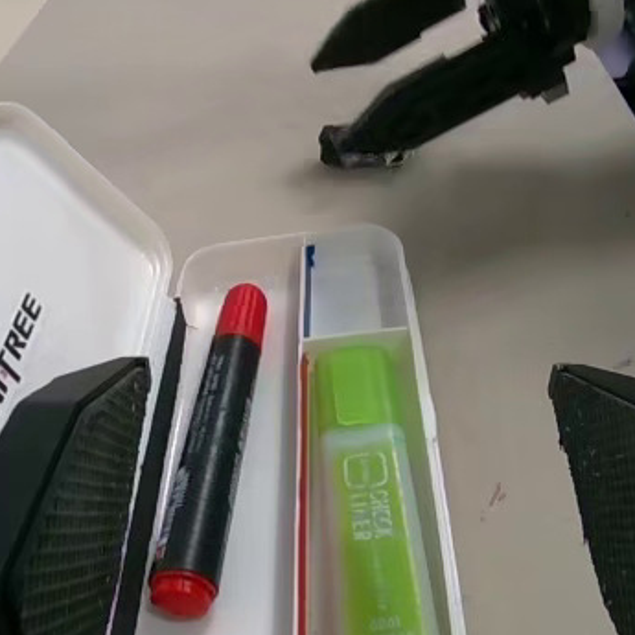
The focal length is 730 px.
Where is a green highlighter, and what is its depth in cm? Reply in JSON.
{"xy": [387, 630], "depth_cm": 18.2}
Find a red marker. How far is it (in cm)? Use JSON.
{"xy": [190, 547], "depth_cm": 20.6}
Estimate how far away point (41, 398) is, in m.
0.079
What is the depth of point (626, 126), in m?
0.354
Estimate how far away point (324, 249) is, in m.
0.314
